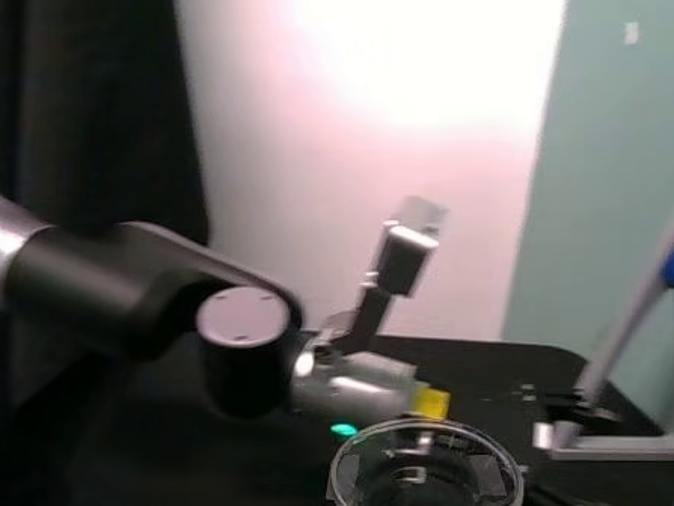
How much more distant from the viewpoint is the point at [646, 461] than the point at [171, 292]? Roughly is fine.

roughly 17 cm

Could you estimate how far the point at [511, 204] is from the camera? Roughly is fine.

roughly 108 cm

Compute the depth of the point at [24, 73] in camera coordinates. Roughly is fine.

roughly 74 cm

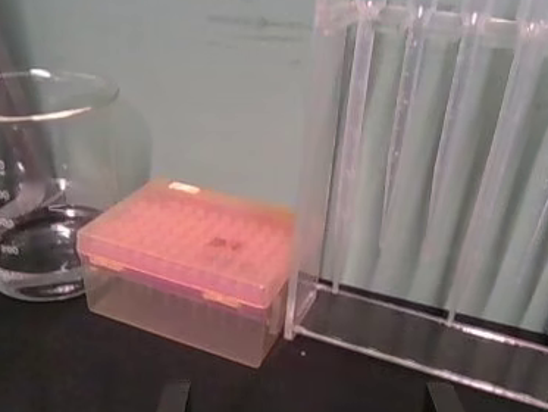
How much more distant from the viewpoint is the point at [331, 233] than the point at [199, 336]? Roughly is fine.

roughly 5 cm

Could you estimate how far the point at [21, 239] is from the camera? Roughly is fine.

roughly 33 cm

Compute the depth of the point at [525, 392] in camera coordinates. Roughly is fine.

roughly 30 cm

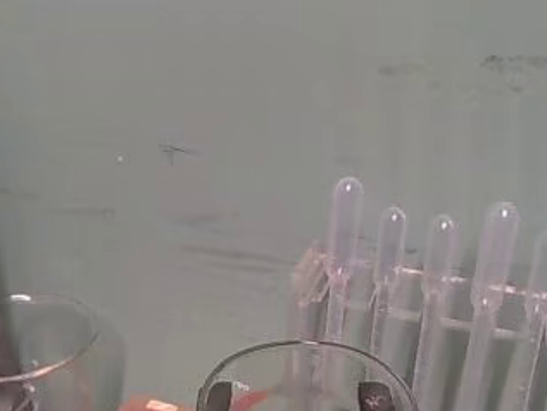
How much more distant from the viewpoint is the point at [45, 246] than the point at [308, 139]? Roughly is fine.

roughly 8 cm

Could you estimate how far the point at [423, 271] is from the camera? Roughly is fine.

roughly 36 cm

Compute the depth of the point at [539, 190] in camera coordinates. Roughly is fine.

roughly 34 cm

